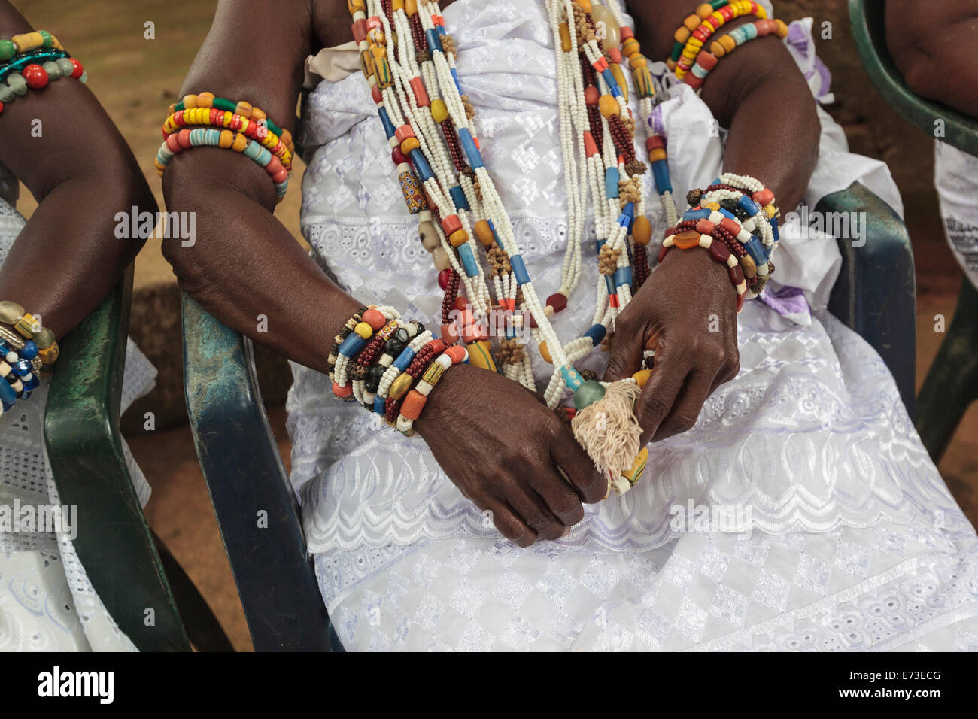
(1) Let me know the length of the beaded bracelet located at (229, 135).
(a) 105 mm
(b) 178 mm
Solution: (a) 105 mm
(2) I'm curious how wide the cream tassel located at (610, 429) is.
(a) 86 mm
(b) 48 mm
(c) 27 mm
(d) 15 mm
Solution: (b) 48 mm
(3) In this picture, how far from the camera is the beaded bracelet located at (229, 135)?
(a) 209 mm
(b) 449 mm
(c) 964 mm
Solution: (c) 964 mm
